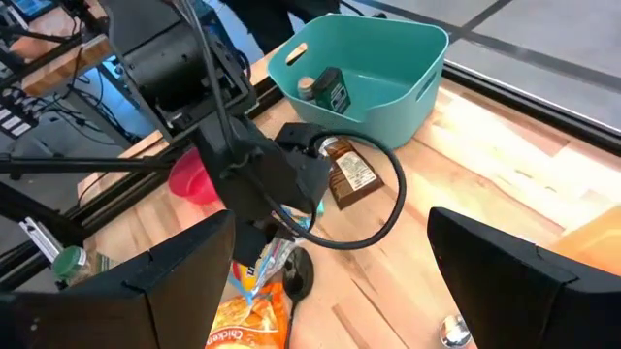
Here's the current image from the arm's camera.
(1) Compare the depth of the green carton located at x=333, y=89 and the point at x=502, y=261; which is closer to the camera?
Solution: The point at x=502, y=261
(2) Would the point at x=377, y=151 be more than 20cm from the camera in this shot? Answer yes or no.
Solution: Yes
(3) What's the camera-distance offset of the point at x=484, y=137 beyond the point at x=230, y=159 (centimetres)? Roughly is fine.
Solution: Roughly 25cm
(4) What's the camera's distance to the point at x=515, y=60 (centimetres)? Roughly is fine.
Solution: Roughly 169cm
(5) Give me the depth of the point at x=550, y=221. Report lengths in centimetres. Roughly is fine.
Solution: Roughly 38cm
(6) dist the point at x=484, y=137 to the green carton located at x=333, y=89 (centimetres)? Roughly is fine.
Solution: Roughly 25cm
